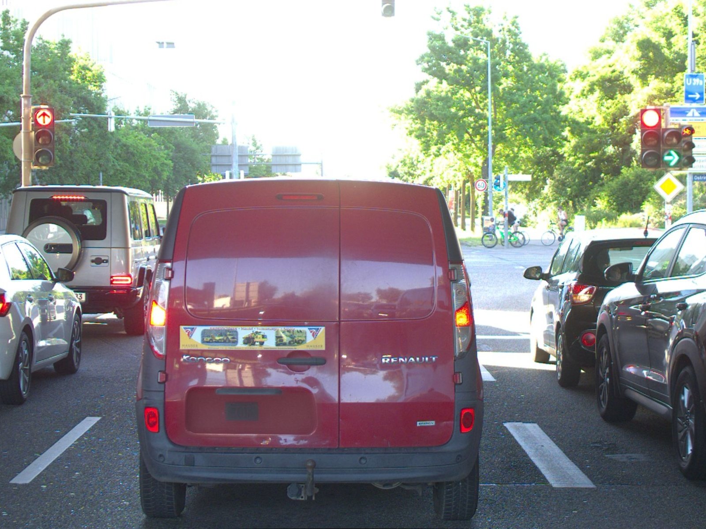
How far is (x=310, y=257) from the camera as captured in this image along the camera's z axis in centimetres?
727

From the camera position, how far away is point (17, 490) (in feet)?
28.5

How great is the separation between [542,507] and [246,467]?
2.01 metres

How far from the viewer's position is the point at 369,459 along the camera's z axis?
7244 millimetres

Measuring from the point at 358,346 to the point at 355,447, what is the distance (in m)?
0.48

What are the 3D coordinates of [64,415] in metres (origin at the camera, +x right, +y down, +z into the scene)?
(-2.31, 1.20, 12.08)

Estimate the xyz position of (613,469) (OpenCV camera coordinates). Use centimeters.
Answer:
(167, 131, 973)

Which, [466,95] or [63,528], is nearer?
[63,528]

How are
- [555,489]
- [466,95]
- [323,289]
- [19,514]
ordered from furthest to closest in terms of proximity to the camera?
[466,95], [555,489], [19,514], [323,289]

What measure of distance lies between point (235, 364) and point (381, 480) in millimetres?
892

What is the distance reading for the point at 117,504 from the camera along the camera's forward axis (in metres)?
8.41

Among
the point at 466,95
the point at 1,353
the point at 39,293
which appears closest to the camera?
the point at 1,353

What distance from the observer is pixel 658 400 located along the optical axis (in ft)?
34.0

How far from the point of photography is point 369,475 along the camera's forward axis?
720 cm

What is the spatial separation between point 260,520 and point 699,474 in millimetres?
2983

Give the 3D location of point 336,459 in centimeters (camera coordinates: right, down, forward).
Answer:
(-8, 93, 729)

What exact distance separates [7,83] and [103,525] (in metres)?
71.9

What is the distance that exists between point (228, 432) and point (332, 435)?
498mm

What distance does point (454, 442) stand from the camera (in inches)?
290

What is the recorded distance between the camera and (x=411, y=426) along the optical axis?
7.29 metres

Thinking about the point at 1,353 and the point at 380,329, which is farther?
the point at 1,353

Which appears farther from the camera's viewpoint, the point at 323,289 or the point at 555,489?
the point at 555,489

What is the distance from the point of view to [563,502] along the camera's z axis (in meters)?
8.66
